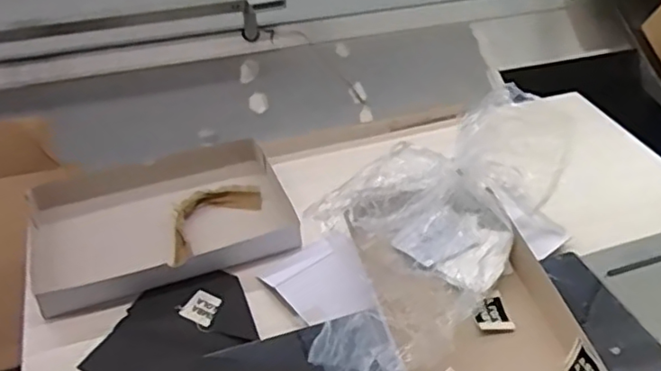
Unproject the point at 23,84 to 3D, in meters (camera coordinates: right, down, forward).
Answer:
(-0.504, -0.167, 1.006)

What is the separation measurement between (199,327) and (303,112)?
581 mm

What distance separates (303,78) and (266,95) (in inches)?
3.17

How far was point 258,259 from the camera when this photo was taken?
678 mm

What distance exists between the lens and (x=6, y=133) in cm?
81.4

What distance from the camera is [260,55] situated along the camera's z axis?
45.15 inches

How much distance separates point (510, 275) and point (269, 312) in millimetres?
251

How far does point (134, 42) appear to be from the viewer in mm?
1073

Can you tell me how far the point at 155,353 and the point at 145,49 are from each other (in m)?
0.66

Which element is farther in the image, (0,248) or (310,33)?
(310,33)

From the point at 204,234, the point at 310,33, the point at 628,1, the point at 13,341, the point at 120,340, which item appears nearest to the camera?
the point at 120,340

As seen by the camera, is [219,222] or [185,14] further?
[185,14]

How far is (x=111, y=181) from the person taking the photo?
75.1 cm

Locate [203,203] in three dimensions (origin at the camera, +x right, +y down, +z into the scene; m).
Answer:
(-0.152, 0.021, 0.734)

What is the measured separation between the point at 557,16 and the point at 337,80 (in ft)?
4.03

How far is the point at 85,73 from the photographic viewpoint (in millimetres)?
1034

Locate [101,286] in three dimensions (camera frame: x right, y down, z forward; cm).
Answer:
(-23.2, 10.3, 61.7)

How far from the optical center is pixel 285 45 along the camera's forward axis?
3.884ft

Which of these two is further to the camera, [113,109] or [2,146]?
[113,109]

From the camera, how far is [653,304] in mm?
617

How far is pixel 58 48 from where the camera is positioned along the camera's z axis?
1.03 m

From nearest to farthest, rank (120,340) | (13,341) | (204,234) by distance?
1. (120,340)
2. (204,234)
3. (13,341)

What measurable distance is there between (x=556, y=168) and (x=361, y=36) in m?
0.67
